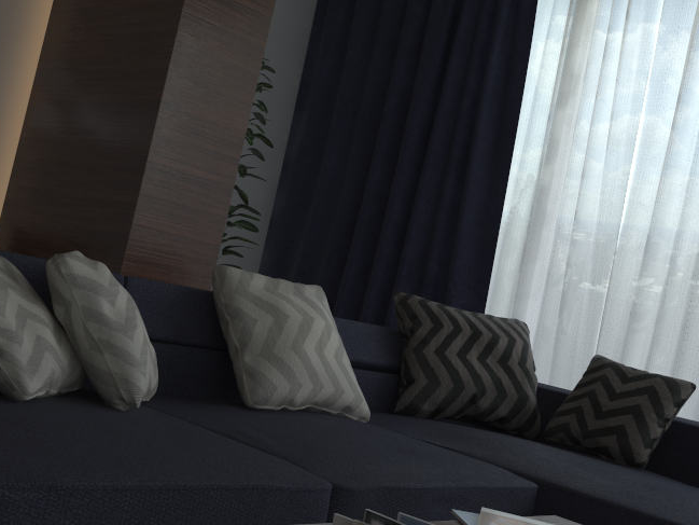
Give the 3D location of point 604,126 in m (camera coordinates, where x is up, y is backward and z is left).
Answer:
(0.63, -4.37, -1.19)

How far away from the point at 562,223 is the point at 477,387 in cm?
131

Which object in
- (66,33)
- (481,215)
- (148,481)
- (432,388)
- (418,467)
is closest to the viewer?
(148,481)

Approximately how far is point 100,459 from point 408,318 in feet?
6.55

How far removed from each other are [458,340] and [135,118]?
5.19 feet

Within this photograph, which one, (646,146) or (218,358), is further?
(646,146)

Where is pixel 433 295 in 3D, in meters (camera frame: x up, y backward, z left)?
(-0.17, -4.79, -0.42)

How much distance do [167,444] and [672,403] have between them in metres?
1.95

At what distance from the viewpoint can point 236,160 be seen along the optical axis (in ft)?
13.4

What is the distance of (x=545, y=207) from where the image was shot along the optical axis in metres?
4.49

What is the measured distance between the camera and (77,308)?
2163mm

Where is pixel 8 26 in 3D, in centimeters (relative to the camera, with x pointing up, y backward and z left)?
(111, -448, 160)

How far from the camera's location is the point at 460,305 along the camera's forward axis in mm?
4640

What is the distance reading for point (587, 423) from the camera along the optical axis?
3.25 m

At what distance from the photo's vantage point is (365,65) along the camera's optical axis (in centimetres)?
538

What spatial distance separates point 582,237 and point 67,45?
2502mm

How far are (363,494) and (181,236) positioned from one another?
2.11m

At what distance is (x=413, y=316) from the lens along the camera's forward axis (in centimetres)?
353

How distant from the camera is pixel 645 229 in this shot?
4175 millimetres

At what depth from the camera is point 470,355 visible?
11.4ft

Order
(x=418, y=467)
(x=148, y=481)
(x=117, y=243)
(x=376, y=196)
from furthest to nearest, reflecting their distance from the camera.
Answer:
(x=376, y=196)
(x=117, y=243)
(x=418, y=467)
(x=148, y=481)

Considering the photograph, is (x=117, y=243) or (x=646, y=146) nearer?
(x=117, y=243)

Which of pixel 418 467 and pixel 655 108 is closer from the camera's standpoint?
pixel 418 467
